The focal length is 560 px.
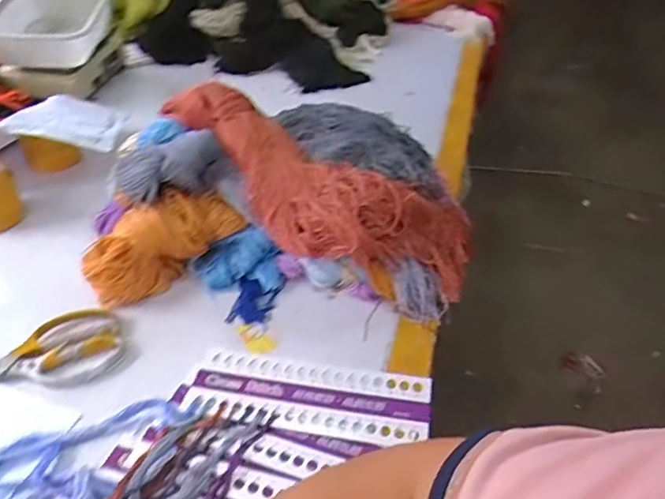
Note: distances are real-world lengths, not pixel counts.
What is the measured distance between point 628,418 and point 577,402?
12.8cm

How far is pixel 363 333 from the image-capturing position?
632 mm

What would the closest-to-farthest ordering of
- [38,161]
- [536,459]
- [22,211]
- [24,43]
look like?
[536,459] < [22,211] < [38,161] < [24,43]

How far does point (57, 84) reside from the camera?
1069 mm

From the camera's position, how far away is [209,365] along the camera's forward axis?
1.968 feet

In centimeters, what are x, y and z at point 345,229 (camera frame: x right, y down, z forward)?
(1.4, -2.2, 61.2)

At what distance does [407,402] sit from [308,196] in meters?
0.253

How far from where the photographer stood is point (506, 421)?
1.452 meters

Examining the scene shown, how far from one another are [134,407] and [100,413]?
36 mm

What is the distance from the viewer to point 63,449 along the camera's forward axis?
51.9cm

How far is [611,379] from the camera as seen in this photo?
1427 millimetres

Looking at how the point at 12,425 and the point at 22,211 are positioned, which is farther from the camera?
the point at 22,211

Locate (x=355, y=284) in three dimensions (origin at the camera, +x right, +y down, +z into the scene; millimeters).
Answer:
(28, 43, 679)

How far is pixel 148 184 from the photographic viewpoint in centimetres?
65.6

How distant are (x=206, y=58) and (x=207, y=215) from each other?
753mm

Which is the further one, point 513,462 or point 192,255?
point 192,255

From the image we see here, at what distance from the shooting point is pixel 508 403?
1.452m

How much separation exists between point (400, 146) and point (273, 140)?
0.566ft

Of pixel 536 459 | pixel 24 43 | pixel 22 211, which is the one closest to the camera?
pixel 536 459

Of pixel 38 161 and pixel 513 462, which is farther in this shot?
pixel 38 161

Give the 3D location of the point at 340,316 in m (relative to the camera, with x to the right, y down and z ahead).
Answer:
(0.009, 0.078, 0.651)

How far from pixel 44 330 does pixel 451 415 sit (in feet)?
3.612

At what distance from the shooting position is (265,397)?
1.855ft
